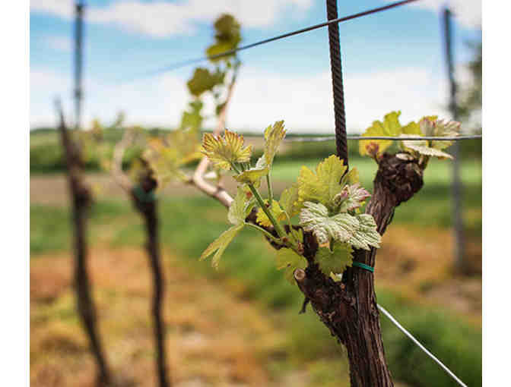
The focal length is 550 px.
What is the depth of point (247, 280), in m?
2.103
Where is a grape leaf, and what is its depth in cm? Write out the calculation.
Pixel: (327, 223)
Edges: (299, 214), (353, 232)
Apparent span = sqrt((353 - 299)^2 + (232 - 214)^2) = 57 px
Actual span: about 6.2 cm
Distance from the camera = focal length * actual span / apparent span = 550 * 6.2 / 57 = 59.8 cm
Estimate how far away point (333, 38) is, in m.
0.628
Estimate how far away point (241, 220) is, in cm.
61.1
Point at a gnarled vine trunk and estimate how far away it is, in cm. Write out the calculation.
Pixel: (80, 250)
Edges: (60, 109), (99, 385)
Apparent span = sqrt((99 - 60)^2 + (385 - 109)^2) = 279 px
Actual span: about 71.5 cm
Distance from the camera = focal length * actual span / apparent span = 550 * 71.5 / 279 = 140.9 cm
